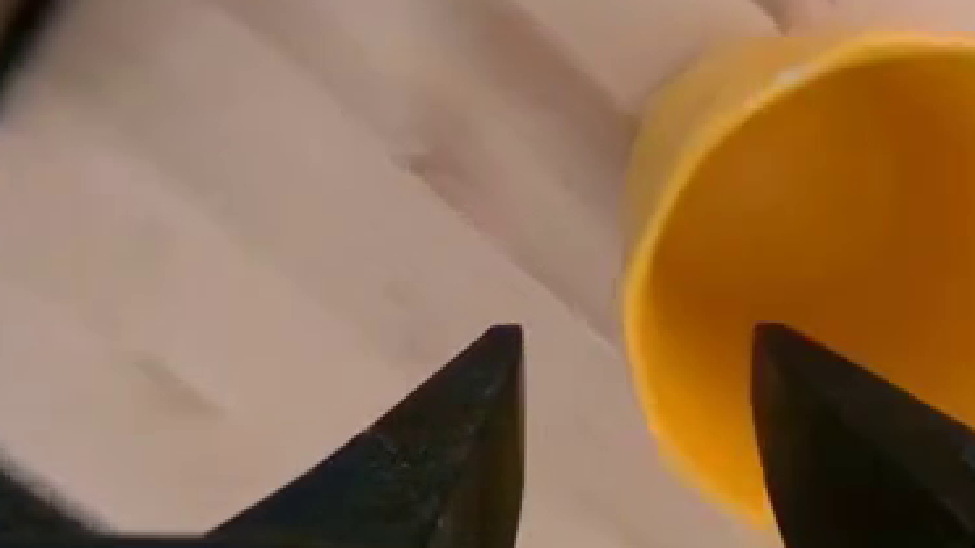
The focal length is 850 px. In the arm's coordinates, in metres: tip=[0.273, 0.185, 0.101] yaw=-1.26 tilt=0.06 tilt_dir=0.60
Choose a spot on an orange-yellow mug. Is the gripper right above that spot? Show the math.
Orange-yellow mug: at (902, 192)
Spot straight below the gripper: (627, 158)
Gap right in the picture ≈ 0.067 m
Gap up in the picture ≈ -0.008 m
Picture right, in the arm's axes = (cos(yaw), sin(yaw)) = (cos(-1.26), sin(-1.26)) = (0.306, -0.952)
Picture up, in the arm's axes = (-sin(yaw), cos(yaw)) = (0.952, 0.306)
Move = gap right × picture right + gap up × picture up = 0.067 × (0.306, -0.952) + (-0.008) × (0.952, 0.306) = (0.013, -0.066) m
Target = tip + move = (0.273, 0.185) + (0.013, -0.066) = (0.286, 0.119) m
Length of the move = √(0.013² + (-0.066)²) = 0.067 m
Lined up (within 0.02 m)? 0.067 ≥ 0.02, so no
